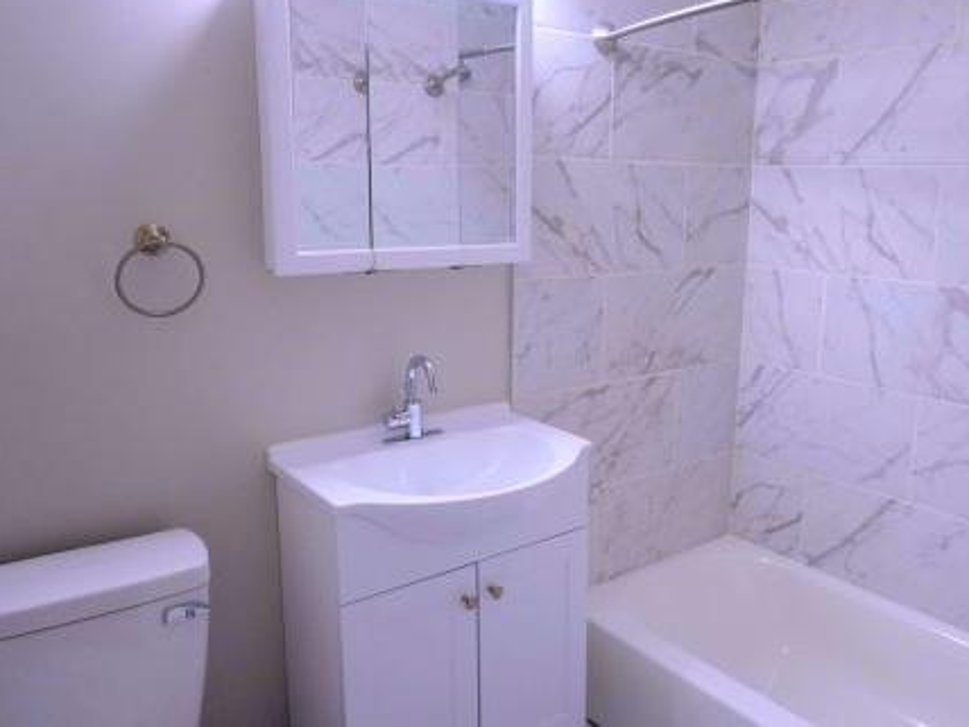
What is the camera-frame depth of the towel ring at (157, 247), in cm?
141.5
